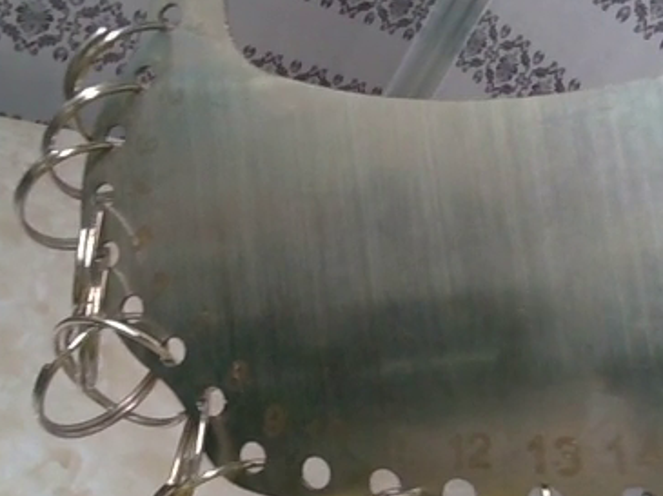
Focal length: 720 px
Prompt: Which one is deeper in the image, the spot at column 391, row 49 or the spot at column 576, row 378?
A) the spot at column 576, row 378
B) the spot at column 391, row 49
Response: B) the spot at column 391, row 49

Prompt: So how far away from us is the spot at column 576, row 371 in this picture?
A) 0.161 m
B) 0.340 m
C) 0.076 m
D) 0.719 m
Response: C) 0.076 m

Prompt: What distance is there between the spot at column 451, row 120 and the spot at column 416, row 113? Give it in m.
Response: 0.004 m

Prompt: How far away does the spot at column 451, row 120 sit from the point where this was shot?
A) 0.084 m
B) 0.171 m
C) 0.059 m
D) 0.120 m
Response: A) 0.084 m

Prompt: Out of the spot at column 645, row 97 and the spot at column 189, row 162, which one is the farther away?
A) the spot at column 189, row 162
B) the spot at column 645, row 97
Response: A) the spot at column 189, row 162

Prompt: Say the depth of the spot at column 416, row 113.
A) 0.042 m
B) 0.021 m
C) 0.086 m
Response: C) 0.086 m

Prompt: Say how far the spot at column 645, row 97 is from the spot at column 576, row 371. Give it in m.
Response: 0.030 m

